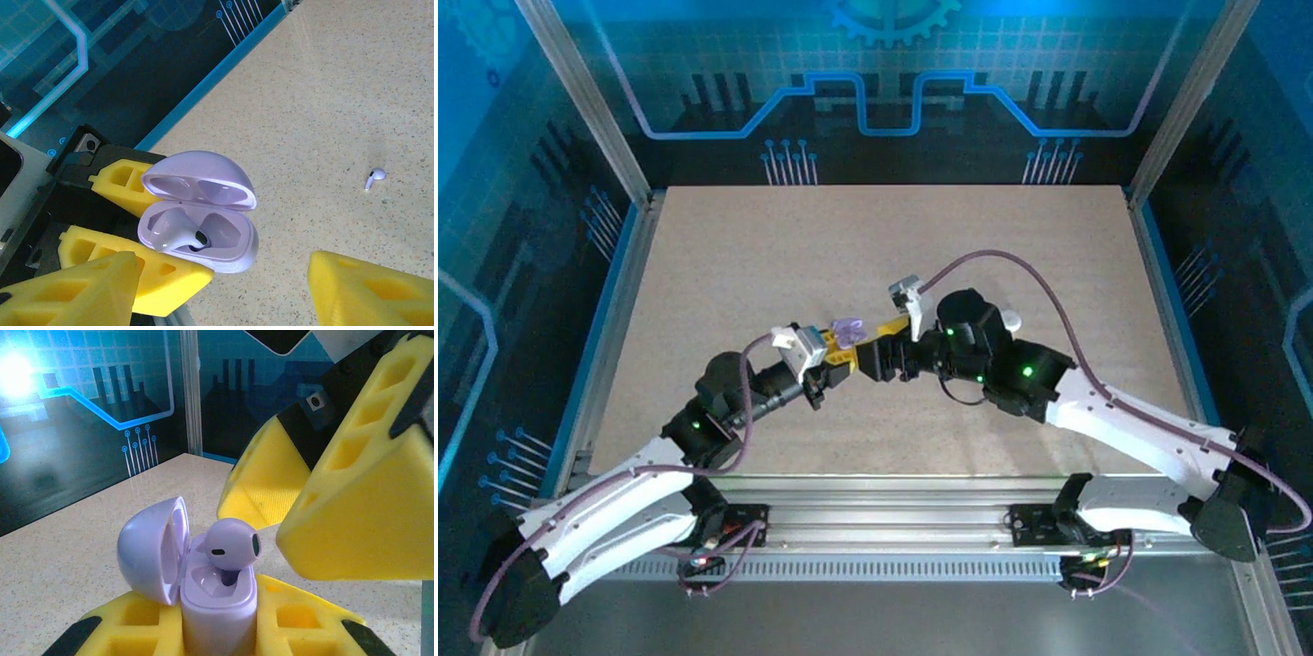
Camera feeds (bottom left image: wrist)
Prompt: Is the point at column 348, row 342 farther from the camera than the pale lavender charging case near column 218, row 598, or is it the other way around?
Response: The point at column 348, row 342

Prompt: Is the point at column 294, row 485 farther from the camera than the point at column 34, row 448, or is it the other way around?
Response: The point at column 34, row 448

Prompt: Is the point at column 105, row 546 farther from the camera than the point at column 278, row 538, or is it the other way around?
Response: The point at column 105, row 546

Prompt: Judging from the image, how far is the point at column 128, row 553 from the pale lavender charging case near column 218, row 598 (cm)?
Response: 2.6cm

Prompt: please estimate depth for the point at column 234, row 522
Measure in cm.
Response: 7.5cm

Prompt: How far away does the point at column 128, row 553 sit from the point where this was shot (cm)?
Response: 6.8cm

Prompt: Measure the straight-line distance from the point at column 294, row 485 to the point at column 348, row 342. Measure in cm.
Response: 7.1cm

